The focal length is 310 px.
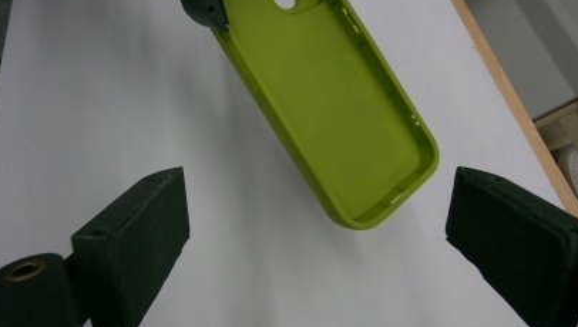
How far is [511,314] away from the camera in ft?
0.80

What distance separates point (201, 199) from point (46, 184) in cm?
7.5

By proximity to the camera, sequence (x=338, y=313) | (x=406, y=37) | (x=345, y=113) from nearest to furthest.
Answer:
1. (x=345, y=113)
2. (x=338, y=313)
3. (x=406, y=37)

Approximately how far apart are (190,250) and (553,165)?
496 millimetres

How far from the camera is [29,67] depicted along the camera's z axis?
17.3 centimetres

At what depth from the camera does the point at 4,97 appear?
16.1 cm

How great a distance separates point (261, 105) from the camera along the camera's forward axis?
144 mm

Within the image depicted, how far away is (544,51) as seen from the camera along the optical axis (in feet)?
3.93

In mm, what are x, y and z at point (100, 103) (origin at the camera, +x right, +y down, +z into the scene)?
(-110, -35, 180)

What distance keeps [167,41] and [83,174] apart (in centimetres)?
11.1

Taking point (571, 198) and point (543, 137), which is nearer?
point (571, 198)

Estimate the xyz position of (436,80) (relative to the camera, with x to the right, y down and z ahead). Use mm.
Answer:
(169, -95, 351)

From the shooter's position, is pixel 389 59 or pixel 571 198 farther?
pixel 571 198

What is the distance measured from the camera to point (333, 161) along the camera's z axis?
15.4 cm

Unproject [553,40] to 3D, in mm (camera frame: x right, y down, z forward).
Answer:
(1017, -475, 1173)

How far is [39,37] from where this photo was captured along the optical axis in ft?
0.60

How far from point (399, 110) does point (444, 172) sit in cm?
14.7

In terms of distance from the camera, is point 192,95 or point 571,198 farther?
point 571,198

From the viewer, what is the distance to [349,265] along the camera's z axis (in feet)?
0.66

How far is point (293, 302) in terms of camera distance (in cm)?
17.7

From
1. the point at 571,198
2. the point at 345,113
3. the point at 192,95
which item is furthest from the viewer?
the point at 571,198

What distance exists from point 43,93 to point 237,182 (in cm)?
11.7

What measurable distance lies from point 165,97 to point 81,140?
0.06m
